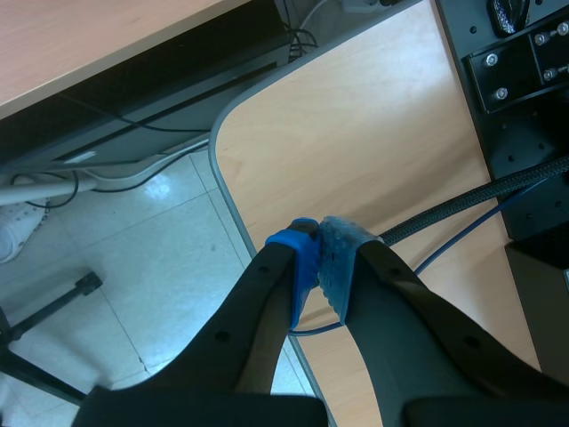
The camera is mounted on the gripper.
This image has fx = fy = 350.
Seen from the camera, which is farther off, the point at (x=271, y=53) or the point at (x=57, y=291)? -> point at (x=57, y=291)
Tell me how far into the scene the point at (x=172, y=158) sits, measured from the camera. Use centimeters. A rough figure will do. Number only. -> 108
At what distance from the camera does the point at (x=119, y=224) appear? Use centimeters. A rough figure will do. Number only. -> 112
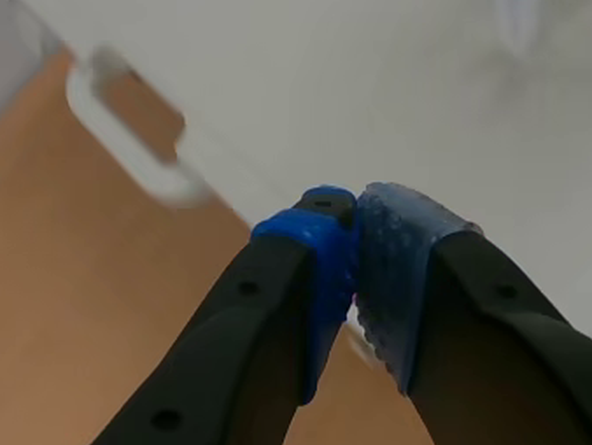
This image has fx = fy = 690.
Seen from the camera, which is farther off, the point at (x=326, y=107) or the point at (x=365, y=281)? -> point at (x=326, y=107)
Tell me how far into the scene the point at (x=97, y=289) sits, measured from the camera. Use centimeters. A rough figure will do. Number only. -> 63
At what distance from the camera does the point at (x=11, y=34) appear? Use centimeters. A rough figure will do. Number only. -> 75
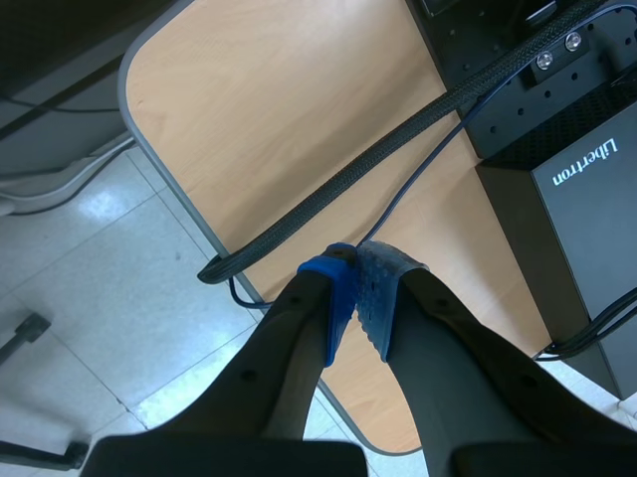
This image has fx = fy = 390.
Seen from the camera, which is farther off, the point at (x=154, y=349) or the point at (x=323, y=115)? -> point at (x=154, y=349)
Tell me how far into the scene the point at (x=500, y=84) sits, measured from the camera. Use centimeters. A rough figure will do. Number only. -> 34
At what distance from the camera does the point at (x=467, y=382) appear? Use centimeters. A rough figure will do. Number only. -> 7
